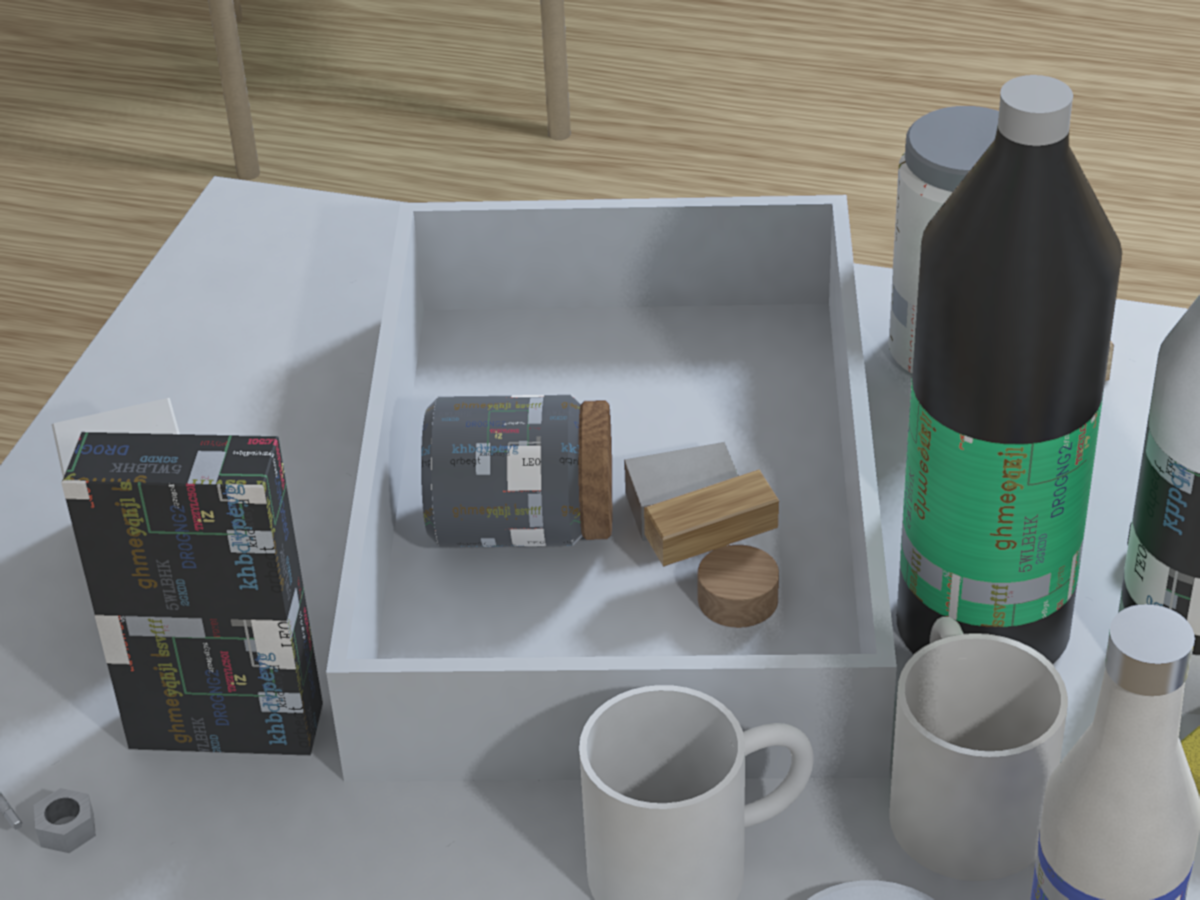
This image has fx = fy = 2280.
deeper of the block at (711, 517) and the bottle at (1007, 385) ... The block
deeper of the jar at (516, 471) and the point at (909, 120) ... The point at (909, 120)
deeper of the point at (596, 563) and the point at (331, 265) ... The point at (331, 265)
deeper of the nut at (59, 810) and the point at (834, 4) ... The point at (834, 4)
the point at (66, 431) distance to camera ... 1190 millimetres
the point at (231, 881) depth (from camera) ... 1048 millimetres
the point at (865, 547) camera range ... 1099 millimetres
